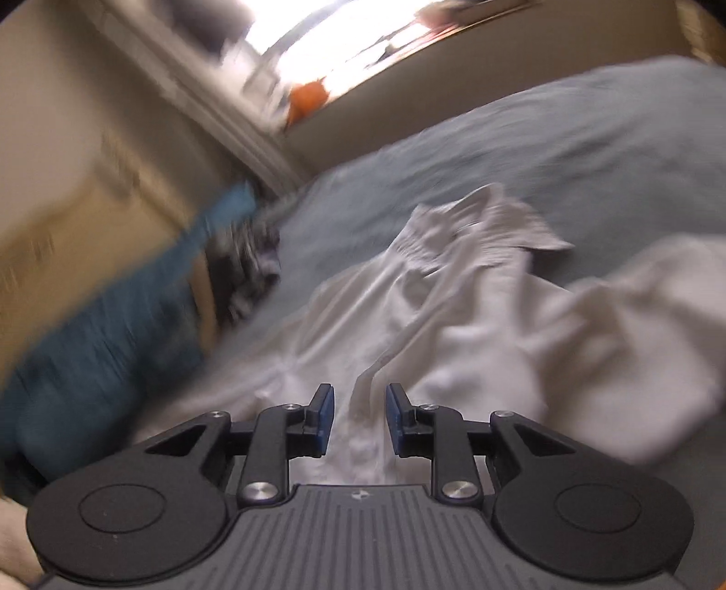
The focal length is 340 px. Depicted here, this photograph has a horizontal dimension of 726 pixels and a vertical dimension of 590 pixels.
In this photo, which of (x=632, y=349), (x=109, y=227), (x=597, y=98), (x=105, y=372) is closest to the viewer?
(x=632, y=349)

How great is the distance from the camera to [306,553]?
0.040 m

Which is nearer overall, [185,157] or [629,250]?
[629,250]

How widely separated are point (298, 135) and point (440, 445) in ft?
5.831

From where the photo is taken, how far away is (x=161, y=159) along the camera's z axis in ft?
4.510

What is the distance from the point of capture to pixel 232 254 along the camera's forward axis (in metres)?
0.756

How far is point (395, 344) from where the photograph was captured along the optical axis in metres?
0.345

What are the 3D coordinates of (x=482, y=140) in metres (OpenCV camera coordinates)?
(0.216, -0.282, 0.547)

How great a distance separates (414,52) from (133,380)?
148.9 cm

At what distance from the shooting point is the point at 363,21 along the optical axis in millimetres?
1544

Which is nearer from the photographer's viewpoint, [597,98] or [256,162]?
[597,98]

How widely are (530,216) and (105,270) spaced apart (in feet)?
4.849

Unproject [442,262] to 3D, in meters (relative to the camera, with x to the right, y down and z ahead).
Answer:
(0.092, -0.038, 0.387)

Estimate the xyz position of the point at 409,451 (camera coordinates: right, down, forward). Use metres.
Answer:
(0.014, 0.046, 0.092)

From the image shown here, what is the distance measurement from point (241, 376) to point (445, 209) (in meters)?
0.395

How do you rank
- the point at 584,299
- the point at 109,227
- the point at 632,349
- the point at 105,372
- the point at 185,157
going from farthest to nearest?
1. the point at 185,157
2. the point at 109,227
3. the point at 105,372
4. the point at 584,299
5. the point at 632,349

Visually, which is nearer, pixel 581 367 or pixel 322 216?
pixel 581 367

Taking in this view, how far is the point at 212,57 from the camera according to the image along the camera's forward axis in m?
1.441

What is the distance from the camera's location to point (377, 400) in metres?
0.316

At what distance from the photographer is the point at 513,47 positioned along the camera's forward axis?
3.078ft

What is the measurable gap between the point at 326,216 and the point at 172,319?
44.4 centimetres

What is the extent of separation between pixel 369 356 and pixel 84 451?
0.807 m

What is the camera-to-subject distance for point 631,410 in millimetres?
167
